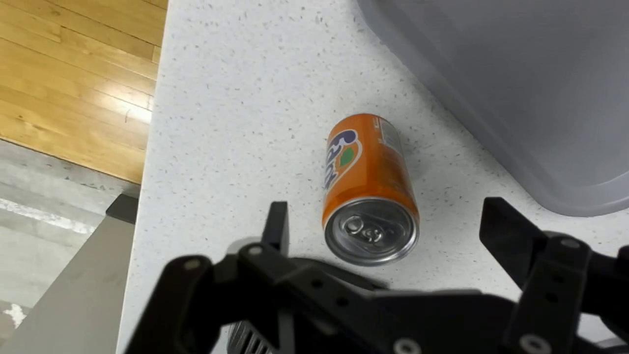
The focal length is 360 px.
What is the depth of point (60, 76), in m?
1.197
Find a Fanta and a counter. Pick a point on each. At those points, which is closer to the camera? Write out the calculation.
Fanta: at (371, 179), depth ≈ 20.0 cm
Counter: at (236, 123), depth ≈ 28.5 cm
Comparison: 20.0 < 28.5
Closer: Fanta
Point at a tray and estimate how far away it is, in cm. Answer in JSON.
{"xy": [550, 98], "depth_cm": 25.7}
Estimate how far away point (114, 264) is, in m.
1.229
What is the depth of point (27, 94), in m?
1.243
